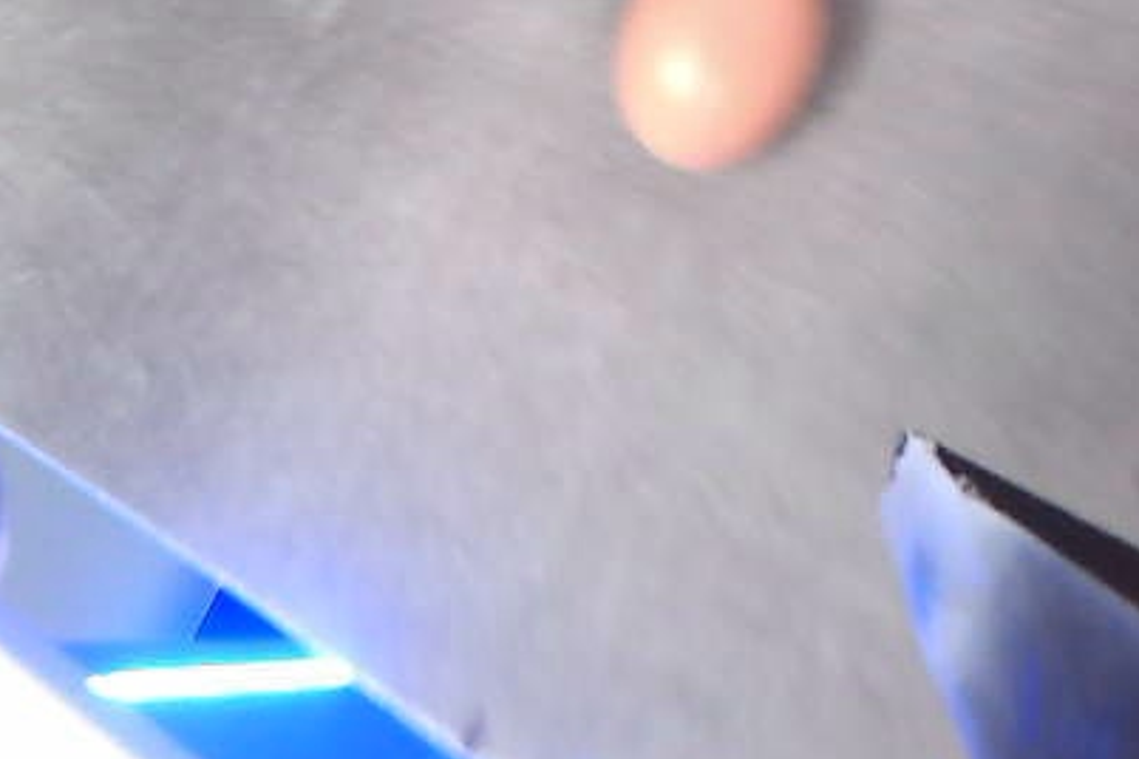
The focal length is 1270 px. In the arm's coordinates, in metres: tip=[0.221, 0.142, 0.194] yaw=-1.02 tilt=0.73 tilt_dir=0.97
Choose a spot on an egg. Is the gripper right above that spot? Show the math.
Egg: pixel (723, 43)
Spot straight below the gripper: (706, 534)
Offset right in the picture ≈ 0.014 m
Offset up in the picture ≈ 0.107 m
Picture right, in the arm's axes = (cos(yaw), sin(yaw)) = (cos(-1.02), sin(-1.02)) = (0.523, -0.852)
Picture up, in the arm's axes = (-sin(yaw), cos(yaw)) = (0.852, 0.523)
Move = offset right * picture right + offset up * picture up = 0.014 * (0.523, -0.852) + 0.107 * (0.852, 0.523) = (0.098, 0.044) m
Goal = tip + move = (0.221, 0.142) + (0.098, 0.044) = (0.319, 0.186) m
Length of the move = sqrt(0.098^2 + 0.044^2) = 0.107 m
Lined up (within 0.02 m)? 0.107 >= 0.02, so no
